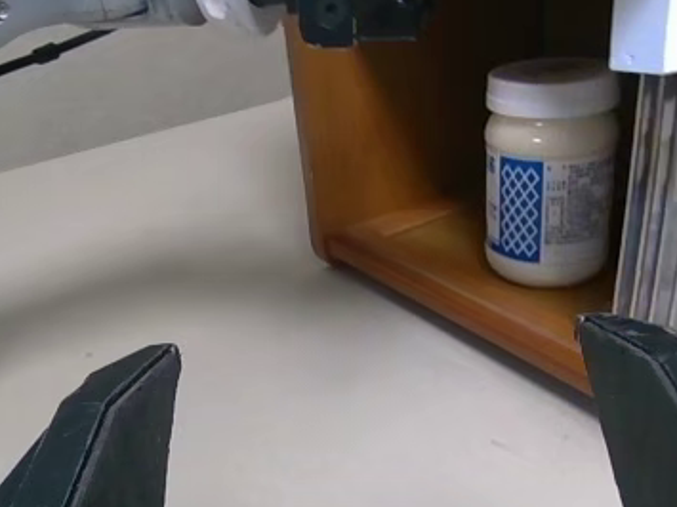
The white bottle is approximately 5cm in width.
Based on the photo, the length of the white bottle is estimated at 9cm.
